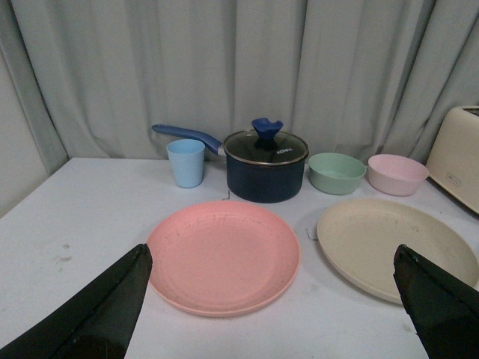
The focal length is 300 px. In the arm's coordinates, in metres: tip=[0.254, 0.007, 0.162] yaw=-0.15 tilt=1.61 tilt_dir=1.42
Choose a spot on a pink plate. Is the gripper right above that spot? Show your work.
Pink plate: pixel (223, 256)
Going straight down, the gripper lands: below the image
Gap right in the image ≈ -0.023 m
Gap up in the image ≈ 0.274 m
Image right, in the arm's axes = (cos(yaw), sin(yaw)) = (cos(-0.15), sin(-0.15)) = (0.989, -0.149)
Image up, in the arm's axes = (-sin(yaw), cos(yaw)) = (0.149, 0.989)
Move = gap right · image right + gap up · image up = -0.023 · (0.989, -0.149) + 0.274 · (0.149, 0.989) = (0.018, 0.274) m
Goal = tip + move = (0.254, 0.007) + (0.018, 0.274) = (0.272, 0.281) m
Length of the move = √(0.018² + 0.274²) = 0.275 m
Lined up (within 0.02 m)? 0.275 ≥ 0.02, so no
